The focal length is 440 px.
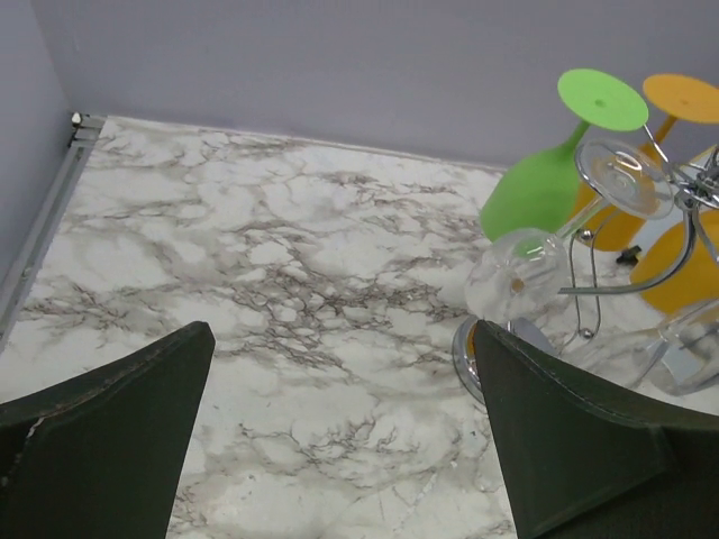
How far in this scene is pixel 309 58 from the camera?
2.153 ft

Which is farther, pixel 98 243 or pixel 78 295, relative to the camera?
pixel 98 243

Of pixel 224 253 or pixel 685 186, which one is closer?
pixel 685 186

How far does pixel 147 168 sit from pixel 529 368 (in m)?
0.671

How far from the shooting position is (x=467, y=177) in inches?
31.92

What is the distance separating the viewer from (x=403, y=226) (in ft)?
2.283

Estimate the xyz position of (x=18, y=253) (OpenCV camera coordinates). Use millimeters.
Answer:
(-425, -27, 536)

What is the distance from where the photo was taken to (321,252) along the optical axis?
2.054ft

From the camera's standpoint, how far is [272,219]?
64.0 centimetres

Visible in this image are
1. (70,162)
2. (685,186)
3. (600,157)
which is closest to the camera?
(600,157)

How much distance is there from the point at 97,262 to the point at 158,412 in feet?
1.667

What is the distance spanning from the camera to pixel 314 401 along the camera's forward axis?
19.54 inches

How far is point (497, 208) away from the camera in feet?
1.450

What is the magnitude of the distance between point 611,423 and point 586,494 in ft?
0.057

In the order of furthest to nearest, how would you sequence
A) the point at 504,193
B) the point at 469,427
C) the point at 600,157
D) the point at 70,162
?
the point at 70,162, the point at 469,427, the point at 504,193, the point at 600,157

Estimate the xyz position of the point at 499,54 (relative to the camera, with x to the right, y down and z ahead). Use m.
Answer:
(0.210, -0.339, 0.672)

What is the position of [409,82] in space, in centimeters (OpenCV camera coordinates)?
(7.4, -30.8, 70.1)

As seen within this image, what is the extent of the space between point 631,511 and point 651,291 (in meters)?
0.508

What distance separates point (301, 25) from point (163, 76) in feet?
0.744

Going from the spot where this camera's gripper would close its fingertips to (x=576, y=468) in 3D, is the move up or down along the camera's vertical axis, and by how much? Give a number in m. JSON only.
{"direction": "down", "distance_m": 0.017}

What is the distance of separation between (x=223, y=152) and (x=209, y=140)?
0.107 feet

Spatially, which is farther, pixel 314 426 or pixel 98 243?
pixel 98 243

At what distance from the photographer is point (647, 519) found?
64 mm

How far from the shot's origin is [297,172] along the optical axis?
71.2 cm

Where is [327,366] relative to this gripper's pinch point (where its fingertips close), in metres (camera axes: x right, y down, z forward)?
(-0.036, 0.090, 0.376)

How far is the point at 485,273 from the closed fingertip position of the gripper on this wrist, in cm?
27.7

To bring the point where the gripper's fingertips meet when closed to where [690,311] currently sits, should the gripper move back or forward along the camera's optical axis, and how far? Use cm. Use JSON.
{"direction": "forward", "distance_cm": 15.9}
